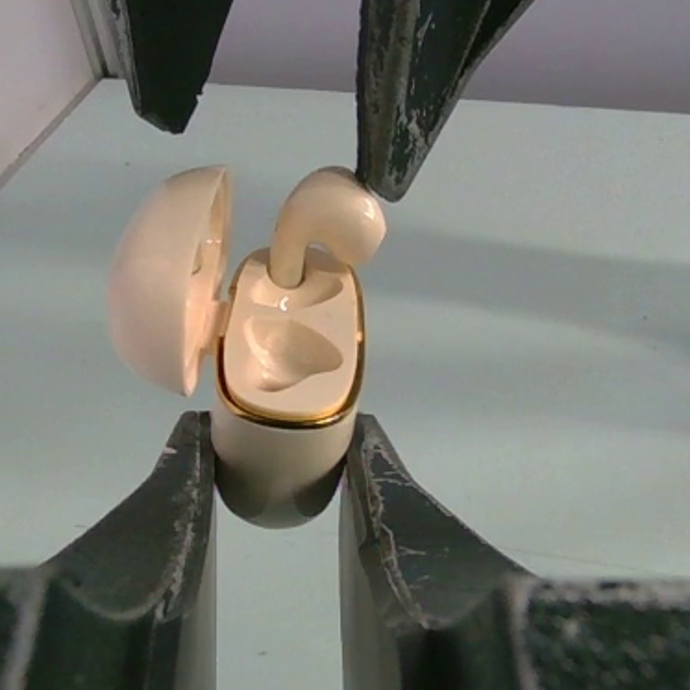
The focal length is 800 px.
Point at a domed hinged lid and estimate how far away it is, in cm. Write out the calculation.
Pixel: (167, 267)
Edges: (111, 267), (219, 283)
Apparent span = √((219 - 111)² + (283 - 267)²) = 109 px
Real span ≈ 1.6 cm
Depth = focal length × real span / apparent span = 800 × 1.6 / 109 = 11.7 cm
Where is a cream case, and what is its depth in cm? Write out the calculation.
Pixel: (282, 332)
Edges: (109, 318), (363, 356)
Apparent span = √((363 - 109)² + (356 - 318)²) = 257 px
Real span ≈ 3.9 cm
Depth = focal length × real span / apparent span = 800 × 3.9 / 257 = 12.1 cm
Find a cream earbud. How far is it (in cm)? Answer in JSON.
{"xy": [332, 215], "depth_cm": 12.7}
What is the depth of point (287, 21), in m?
0.766
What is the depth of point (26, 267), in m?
0.608
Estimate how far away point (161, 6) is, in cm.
15.1
